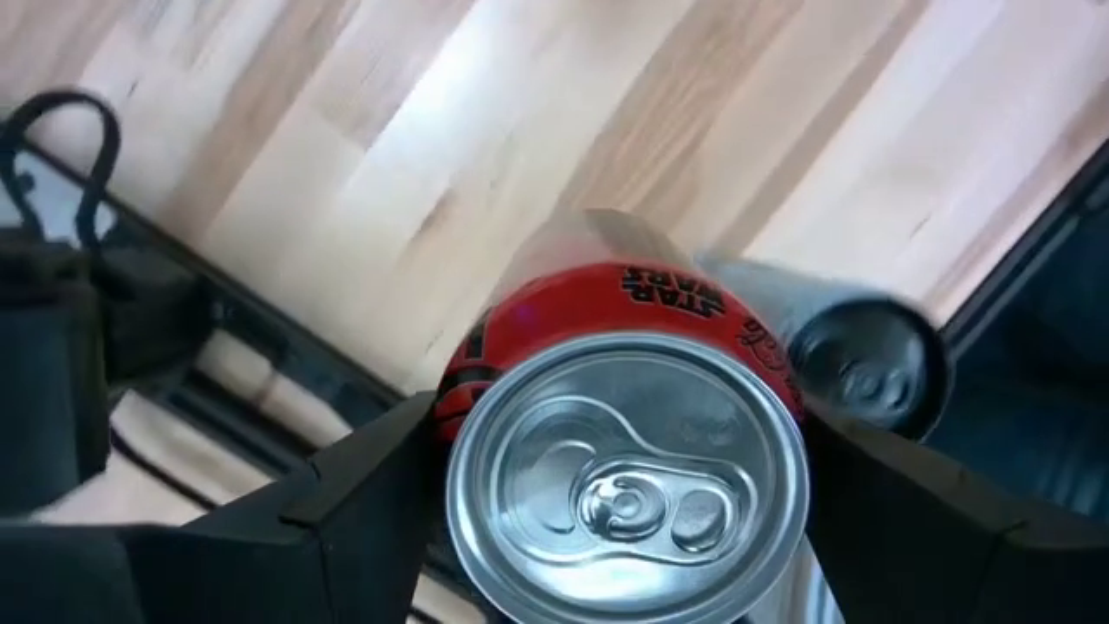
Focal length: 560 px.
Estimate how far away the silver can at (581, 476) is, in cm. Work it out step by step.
Real size: about 5.3 cm
Edge pixels: (449, 476), (806, 476)
Size in the image = 806 - 449 = 357 px
Depth = focal length * real size / size in the image = 560 * 5.3 / 357 = 8.3 cm
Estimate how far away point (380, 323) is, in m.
0.316
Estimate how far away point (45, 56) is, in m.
0.279
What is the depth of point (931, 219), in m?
0.316
